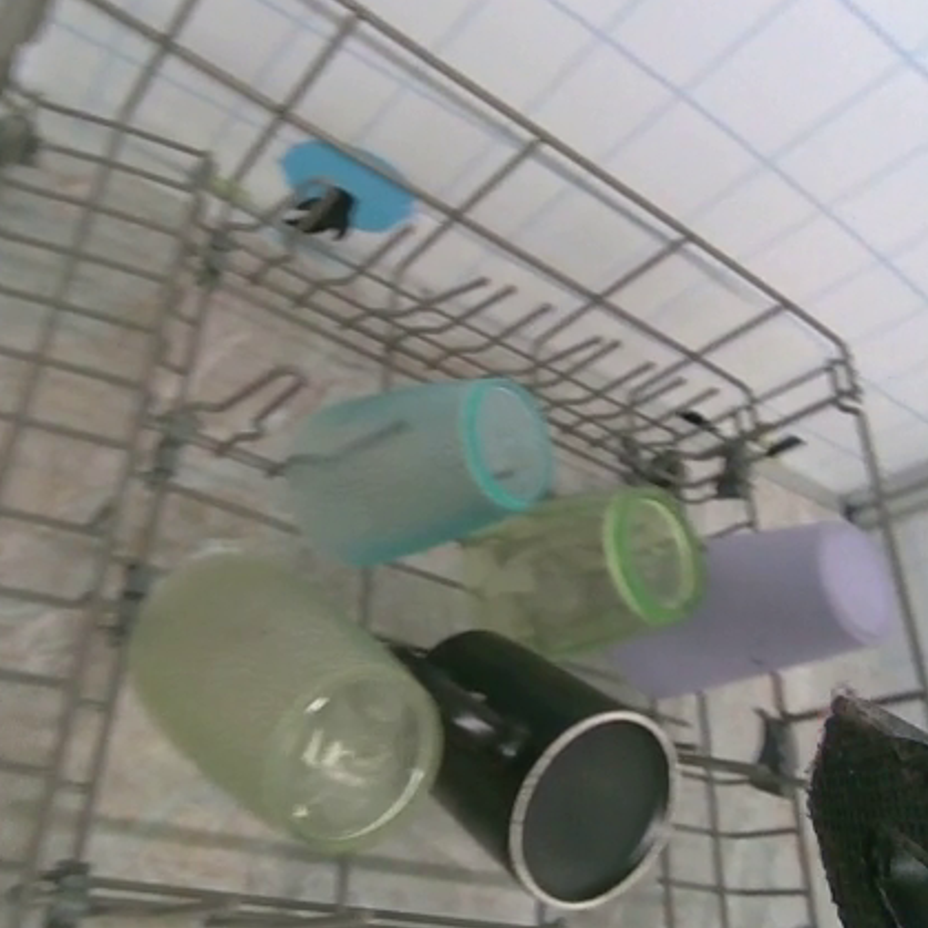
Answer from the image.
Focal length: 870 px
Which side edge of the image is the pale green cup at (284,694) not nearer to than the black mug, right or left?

right

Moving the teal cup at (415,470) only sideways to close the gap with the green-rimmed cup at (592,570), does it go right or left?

right

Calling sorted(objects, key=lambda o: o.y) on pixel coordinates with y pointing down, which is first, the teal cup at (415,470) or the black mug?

the teal cup

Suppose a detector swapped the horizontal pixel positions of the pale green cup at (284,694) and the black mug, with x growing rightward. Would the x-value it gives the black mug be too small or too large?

too small

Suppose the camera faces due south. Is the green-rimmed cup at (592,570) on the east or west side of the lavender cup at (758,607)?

east

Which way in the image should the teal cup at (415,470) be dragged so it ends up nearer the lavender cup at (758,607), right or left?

right

